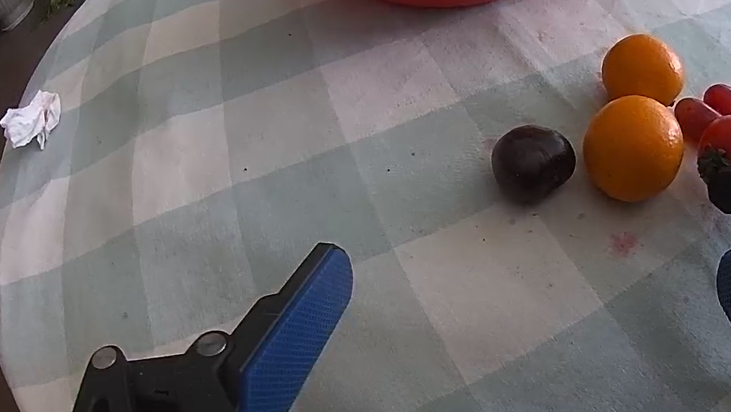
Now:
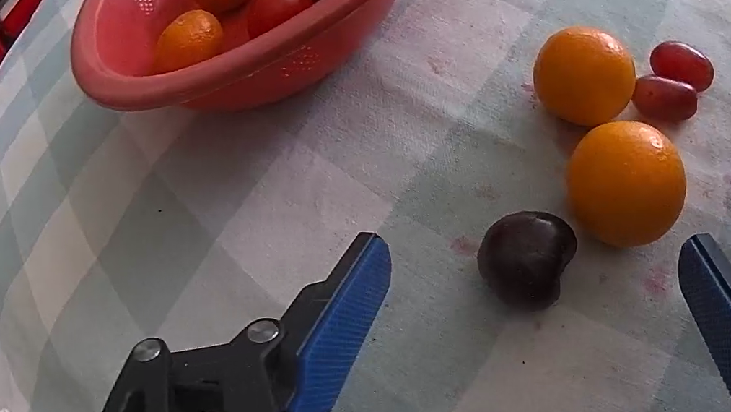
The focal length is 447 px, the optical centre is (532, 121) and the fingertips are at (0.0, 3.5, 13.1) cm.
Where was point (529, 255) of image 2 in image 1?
[536, 154]
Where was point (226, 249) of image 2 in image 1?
[323, 74]
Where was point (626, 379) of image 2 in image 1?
[554, 298]
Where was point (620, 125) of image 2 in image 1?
[644, 100]
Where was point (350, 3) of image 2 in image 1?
out of view
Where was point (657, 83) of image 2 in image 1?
[699, 105]
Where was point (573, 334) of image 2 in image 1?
[533, 240]
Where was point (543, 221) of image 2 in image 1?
[558, 139]
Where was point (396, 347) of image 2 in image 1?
[399, 181]
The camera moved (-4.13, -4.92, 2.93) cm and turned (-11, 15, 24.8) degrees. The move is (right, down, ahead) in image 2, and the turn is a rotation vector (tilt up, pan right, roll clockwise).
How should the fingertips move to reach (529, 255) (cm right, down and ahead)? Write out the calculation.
In image 1: (536, 154)
Lens distortion: small
Without the rotation = (536, 154) rotated by (11, -15, -24.8) degrees = (415, 91)
Disparity in y = 91 - 255 = -164 px
Pixels from centre = 91 - 121 = -30 px
Depth = (focal length * move down - pixels from centre * move ahead) / disparity = (447 * (-4.92) - (-30) * 2.93) / (-164) = (-2199.24 - (-87.9)) / (-164) = -2111.34 / (-164) = 12.9 cm
Right of the camera = (x - centre x) * depth / focal length = (529 - 532) * 12.9 / 447 = -0.1 cm
Down from the camera = (y - centre y) * depth / focal length = (255 - 121) * 12.9 / 447 = 3.9 cm
Offset = (right, down, depth) - fingertips = (-0.1, 3.9, 12.9) - (0.0, 3.5, 13.1) = (-0.1, 0.4, -0.2) cm
If I closed now, would that point be between the fingertips? yes
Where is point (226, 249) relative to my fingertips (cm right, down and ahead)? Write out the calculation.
In image 1: (323, 74)
Lens distortion: too large to triangulate
Depth by eye: about 13.3 cm
Right of the camera: about -11.4 cm
Down from the camera: about 4.8 cm
Offset = (right, down, depth) - fingertips = (-11.4, 4.8, 13.3) - (0.0, 3.5, 13.1) = (-11.4, 1.3, 0.2) cm
If I closed now, would that point be between the fingertips? no
